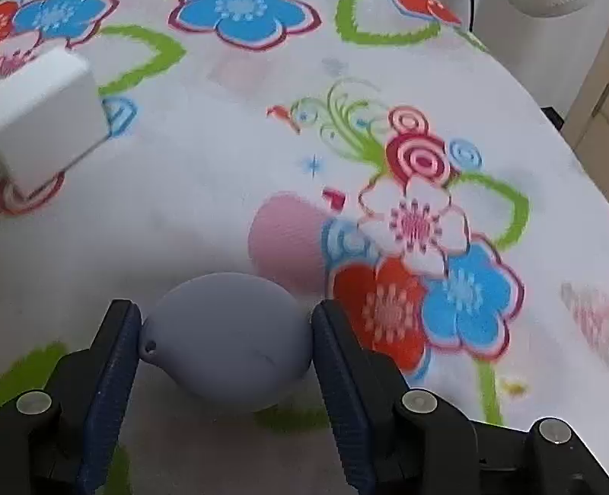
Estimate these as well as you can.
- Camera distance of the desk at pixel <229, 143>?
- 17.9 cm
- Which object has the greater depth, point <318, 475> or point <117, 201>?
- Point <117, 201>
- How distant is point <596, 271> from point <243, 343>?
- 14.0 cm
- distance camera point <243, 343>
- 11.5 cm
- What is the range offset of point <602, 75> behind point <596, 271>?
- 81.7 cm
